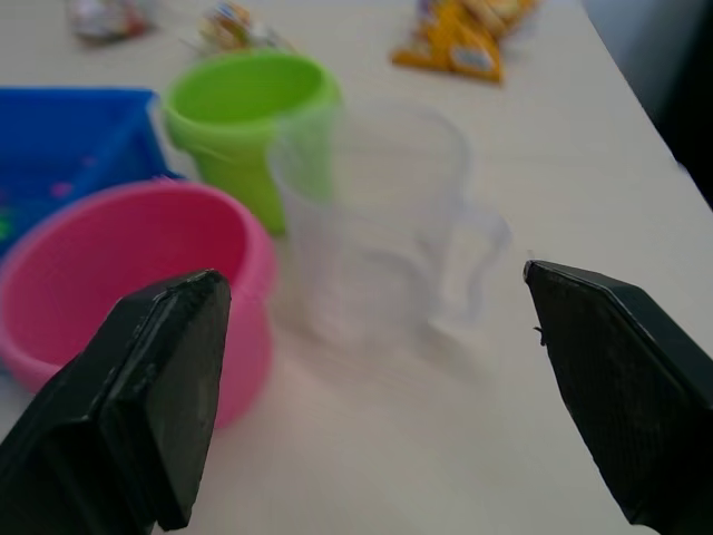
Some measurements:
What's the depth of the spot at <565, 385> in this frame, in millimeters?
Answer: 85
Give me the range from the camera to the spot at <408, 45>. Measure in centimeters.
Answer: 48.4
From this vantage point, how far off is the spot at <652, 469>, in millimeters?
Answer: 62
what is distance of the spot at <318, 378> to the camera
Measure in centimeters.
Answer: 22.0
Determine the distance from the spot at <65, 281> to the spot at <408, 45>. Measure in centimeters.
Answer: 43.1
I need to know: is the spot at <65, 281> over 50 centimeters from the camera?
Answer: No.
